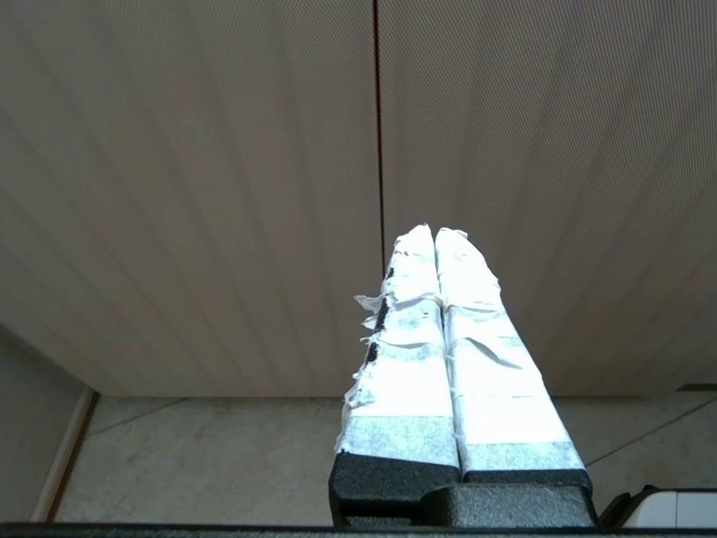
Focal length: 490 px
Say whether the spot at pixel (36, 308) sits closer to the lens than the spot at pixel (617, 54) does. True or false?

False.

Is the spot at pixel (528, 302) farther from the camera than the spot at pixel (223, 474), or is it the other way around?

The spot at pixel (223, 474).

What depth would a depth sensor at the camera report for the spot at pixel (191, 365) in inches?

25.3 in.

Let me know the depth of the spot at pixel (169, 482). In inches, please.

28.6 in.

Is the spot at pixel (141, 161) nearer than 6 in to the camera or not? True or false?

False.

